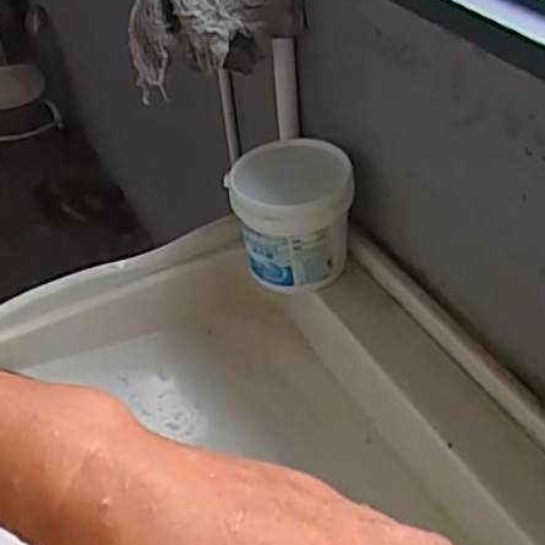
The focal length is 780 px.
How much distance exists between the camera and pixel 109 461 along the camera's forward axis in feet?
0.81

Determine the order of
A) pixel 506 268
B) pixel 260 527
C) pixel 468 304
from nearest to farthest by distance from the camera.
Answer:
pixel 260 527 < pixel 506 268 < pixel 468 304

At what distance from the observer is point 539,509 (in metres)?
0.65

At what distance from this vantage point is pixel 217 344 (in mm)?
907

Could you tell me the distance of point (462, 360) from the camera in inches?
28.82

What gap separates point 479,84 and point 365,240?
26.8 centimetres

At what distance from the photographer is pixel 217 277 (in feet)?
2.89

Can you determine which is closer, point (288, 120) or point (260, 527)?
point (260, 527)

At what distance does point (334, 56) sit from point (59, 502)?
2.029 ft

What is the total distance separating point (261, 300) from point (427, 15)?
402 millimetres

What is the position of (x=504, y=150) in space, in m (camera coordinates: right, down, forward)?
(0.175, -0.092, 0.576)

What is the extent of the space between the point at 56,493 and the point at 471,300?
1.784 feet

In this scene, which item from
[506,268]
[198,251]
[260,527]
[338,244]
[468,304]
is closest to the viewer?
[260,527]

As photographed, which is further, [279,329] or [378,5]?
[279,329]

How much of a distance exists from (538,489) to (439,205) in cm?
25.4

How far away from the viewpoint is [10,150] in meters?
2.56

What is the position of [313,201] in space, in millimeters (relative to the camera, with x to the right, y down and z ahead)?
(40, -68, 738)

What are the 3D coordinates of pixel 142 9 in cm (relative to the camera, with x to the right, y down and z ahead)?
(-12.5, -25.2, 72.9)

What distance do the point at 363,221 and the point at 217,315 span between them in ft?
0.68

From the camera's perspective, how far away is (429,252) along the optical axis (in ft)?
2.48

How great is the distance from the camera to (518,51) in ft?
1.72

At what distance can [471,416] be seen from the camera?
712 millimetres

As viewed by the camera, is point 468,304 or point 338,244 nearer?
point 468,304
